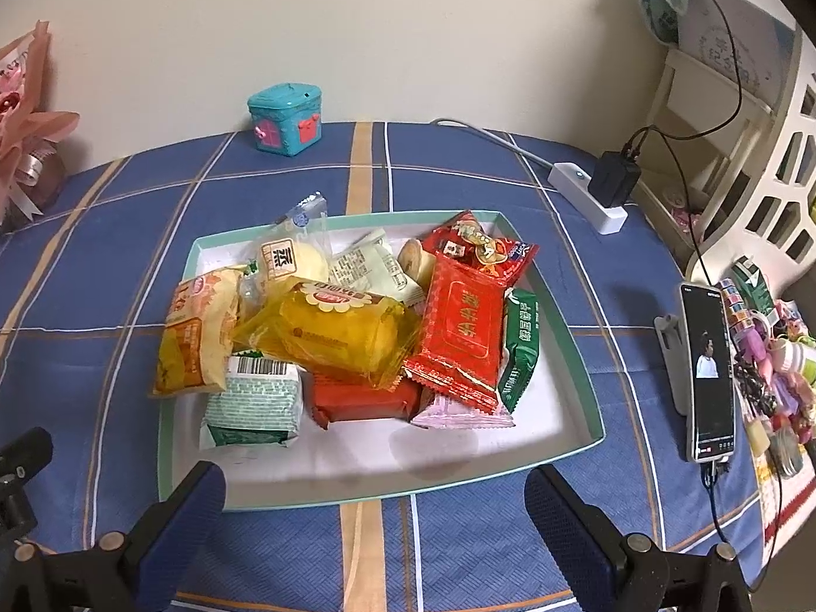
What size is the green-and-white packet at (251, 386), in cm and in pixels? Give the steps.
Actual size ≈ 5.8 cm
Endpoints: (250, 352), (254, 443)
Size in the image = √((254 − 250)² + (443 − 352)²) = 91 px
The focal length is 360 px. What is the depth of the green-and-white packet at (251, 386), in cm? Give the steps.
Distance = focal length × actual size ÷ size in the image = 360 × 5.8 ÷ 91 = 22.9 cm
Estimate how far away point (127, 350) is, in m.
0.260
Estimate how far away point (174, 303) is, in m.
0.212
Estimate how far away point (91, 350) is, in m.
0.259
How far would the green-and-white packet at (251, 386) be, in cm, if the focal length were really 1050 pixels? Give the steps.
Distance = focal length × actual size ÷ size in the image = 1050 × 5.8 ÷ 91 = 66.9 cm
